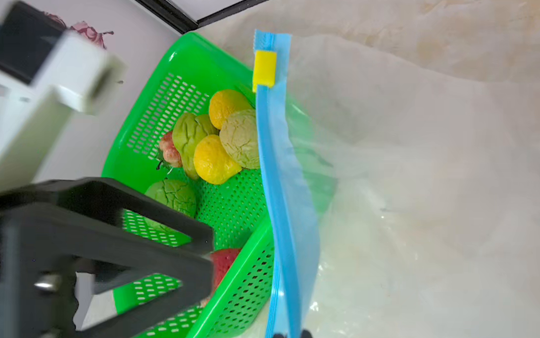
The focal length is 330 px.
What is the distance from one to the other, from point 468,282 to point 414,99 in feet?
0.505

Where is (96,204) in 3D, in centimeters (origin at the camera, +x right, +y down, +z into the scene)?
(-10.5, 2.0, 21.2)

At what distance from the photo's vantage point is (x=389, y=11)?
1.161 ft

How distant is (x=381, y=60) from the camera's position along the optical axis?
1.117 ft

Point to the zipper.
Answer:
(282, 196)

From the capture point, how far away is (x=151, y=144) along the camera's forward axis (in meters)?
0.543

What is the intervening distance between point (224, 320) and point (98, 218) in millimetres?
140

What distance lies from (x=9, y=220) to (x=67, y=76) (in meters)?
0.064

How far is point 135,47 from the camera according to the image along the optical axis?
72.2 centimetres

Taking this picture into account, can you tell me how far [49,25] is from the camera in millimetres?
154

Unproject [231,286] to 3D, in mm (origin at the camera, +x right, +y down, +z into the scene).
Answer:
(-28, 82, 255)

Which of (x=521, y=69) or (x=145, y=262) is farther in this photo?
(x=521, y=69)

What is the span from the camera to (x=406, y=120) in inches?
11.76

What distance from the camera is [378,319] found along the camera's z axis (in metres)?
0.262

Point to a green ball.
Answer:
(172, 196)

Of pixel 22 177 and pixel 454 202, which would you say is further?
pixel 454 202

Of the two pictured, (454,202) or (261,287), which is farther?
(261,287)

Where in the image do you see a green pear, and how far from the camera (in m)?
(190, 132), 0.461 m

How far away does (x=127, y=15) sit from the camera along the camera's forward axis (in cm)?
70.5

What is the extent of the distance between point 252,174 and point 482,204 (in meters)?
0.262
